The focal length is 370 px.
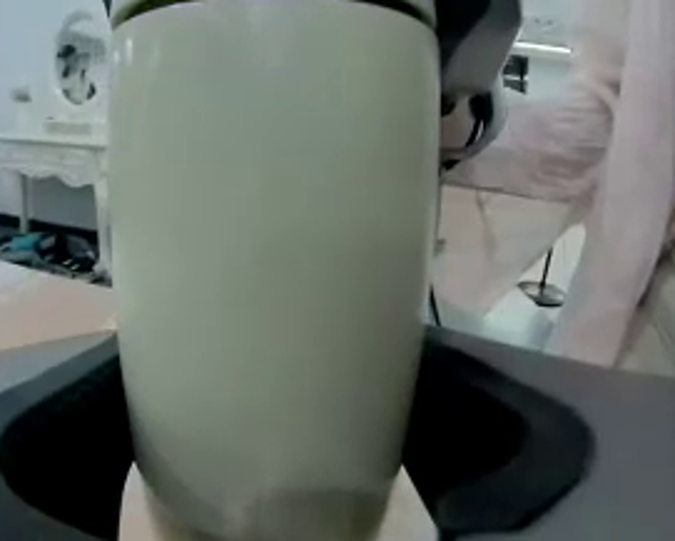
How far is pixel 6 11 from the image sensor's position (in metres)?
1.537

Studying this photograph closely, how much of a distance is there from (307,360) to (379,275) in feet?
0.091

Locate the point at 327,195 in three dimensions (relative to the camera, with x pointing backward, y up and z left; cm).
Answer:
(-8.6, 1.7, 0.2)

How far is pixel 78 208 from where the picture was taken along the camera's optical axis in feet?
7.110

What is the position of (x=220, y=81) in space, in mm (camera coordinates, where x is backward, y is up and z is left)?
(-73, 41, 25)

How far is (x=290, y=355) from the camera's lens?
0.319 ft

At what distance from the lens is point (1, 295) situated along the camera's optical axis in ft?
1.175

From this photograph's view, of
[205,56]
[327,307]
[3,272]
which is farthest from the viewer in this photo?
[3,272]

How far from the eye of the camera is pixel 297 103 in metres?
0.077

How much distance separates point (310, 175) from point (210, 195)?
24 mm

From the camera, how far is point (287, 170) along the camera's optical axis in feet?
0.269

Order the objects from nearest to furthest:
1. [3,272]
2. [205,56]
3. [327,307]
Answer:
[205,56] < [327,307] < [3,272]

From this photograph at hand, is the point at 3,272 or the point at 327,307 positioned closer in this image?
the point at 327,307

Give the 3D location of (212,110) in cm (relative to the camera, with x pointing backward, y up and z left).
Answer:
(-7.5, 3.5, 2.7)

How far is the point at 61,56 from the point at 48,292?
94.99 inches

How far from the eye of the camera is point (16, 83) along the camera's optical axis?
5.773ft

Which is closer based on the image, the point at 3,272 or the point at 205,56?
the point at 205,56

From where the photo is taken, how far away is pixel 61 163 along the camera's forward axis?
5.412 feet

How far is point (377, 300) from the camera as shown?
0.327ft

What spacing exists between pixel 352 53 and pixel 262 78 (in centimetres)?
2.2

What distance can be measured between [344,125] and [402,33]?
0.028 metres

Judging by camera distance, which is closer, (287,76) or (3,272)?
(287,76)
